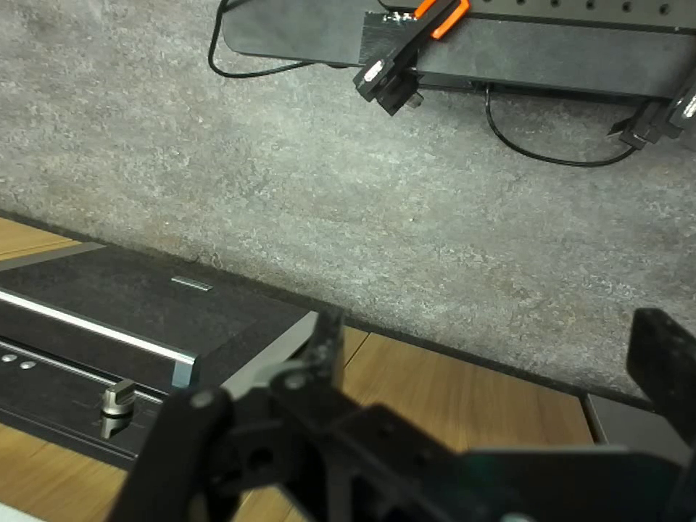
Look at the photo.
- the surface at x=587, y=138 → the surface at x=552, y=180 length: 0.111 m.
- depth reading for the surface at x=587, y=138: 1.091 m.
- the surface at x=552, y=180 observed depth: 1.124 m.
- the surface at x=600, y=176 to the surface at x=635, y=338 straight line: 1.065 m.
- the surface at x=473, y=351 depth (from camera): 1.232 m.
